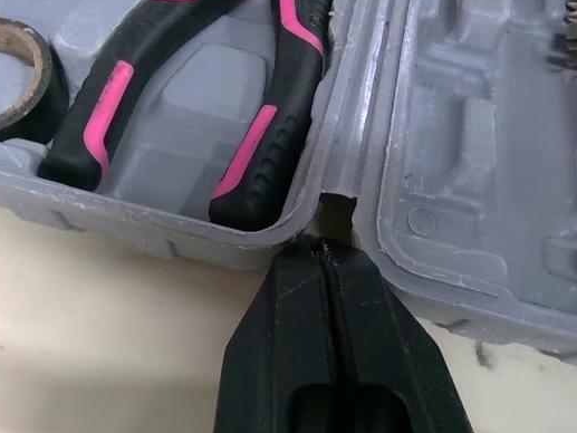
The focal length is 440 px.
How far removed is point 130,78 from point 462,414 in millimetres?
104

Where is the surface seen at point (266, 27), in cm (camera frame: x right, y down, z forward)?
(-0.7, -5.8, 13.4)

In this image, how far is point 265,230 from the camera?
0.300 ft

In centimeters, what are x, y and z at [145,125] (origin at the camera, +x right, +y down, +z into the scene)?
(-3.7, -2.3, 11.1)

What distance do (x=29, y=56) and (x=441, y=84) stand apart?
11.4 centimetres

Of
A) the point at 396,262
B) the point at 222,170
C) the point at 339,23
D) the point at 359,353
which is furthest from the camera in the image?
the point at 339,23

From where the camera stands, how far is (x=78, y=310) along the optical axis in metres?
0.093

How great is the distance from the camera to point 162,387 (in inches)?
3.46

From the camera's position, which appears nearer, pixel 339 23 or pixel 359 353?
pixel 359 353

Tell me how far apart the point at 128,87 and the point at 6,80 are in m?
0.033

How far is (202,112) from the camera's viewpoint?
0.374 feet

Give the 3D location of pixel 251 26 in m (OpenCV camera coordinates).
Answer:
(-0.011, -0.058, 0.134)

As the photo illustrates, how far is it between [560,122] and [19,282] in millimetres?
148

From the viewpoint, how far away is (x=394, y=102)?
11.1cm

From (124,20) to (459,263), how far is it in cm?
11.1

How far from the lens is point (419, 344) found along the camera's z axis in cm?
6.7

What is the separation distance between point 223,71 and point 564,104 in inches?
3.95

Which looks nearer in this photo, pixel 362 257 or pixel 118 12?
pixel 362 257

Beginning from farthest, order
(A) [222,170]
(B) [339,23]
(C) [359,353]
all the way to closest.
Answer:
(B) [339,23] > (A) [222,170] > (C) [359,353]

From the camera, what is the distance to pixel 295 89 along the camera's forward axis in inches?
4.47

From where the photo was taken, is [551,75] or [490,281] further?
[551,75]

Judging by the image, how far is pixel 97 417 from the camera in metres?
0.084

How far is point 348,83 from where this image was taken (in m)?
0.111
